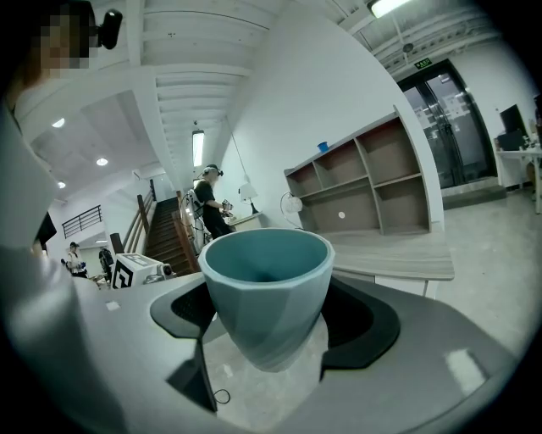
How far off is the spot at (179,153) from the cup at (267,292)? 327.4 cm
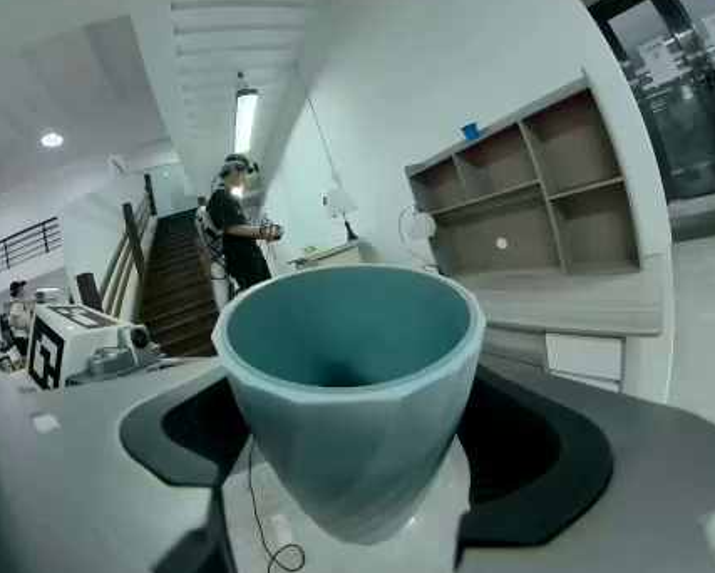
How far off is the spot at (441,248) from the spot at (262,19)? 212.8 cm
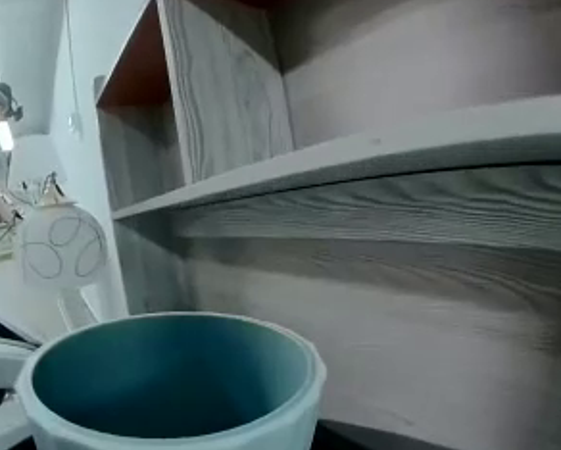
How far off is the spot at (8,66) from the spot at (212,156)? 311.7 cm
